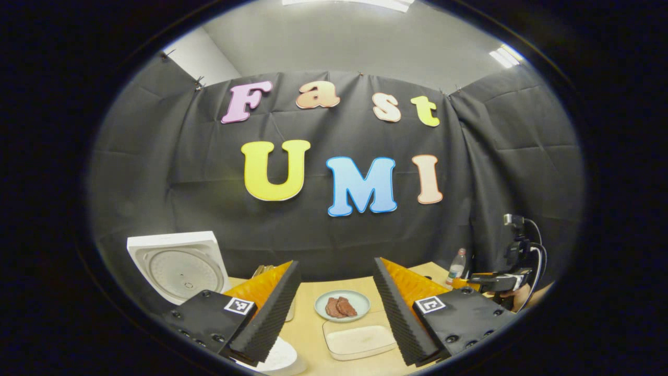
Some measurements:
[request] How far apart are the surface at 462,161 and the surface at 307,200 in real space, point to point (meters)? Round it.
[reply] 1.03 m.
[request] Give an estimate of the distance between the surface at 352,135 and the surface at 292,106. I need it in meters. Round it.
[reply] 0.39 m.
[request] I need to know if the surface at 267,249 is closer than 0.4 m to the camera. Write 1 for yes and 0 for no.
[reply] 0
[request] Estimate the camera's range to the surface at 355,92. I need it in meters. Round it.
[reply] 0.86 m.
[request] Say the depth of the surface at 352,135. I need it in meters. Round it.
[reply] 0.84 m.
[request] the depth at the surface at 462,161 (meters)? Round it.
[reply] 0.86 m.
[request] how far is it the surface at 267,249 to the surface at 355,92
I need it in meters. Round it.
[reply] 1.13 m.
